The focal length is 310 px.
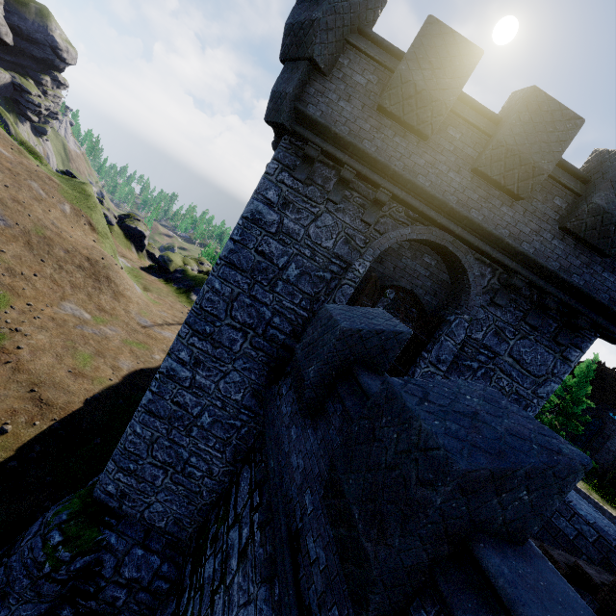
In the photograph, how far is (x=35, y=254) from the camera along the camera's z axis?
22.4 meters

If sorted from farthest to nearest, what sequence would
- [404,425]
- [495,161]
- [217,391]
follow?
[217,391]
[495,161]
[404,425]

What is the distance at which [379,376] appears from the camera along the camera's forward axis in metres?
5.46

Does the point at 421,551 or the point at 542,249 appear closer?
the point at 421,551

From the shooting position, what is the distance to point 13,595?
26.6 feet

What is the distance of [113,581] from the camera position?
8750 millimetres

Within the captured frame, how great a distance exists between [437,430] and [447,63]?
23.8ft

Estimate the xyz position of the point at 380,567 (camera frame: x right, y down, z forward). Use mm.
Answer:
(588, 2101, 2494)

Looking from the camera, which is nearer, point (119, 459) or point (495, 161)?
point (495, 161)

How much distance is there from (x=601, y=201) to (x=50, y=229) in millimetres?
33685

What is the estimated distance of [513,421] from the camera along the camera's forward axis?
3025 millimetres

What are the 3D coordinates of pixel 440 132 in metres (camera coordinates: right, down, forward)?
(3.00, -3.99, 6.99)

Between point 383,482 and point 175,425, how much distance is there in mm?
7833

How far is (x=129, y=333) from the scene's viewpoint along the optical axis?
22.6 metres

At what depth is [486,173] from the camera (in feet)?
22.5

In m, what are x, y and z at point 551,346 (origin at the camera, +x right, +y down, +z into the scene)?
(6.49, 1.02, 8.23)

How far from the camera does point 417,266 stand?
912 cm

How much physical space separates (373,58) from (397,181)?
261 centimetres

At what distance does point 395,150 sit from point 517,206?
3.15 metres

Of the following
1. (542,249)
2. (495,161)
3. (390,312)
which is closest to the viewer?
(495,161)

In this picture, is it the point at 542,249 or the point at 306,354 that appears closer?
the point at 306,354

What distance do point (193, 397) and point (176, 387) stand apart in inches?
22.0

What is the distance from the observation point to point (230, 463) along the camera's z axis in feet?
29.9
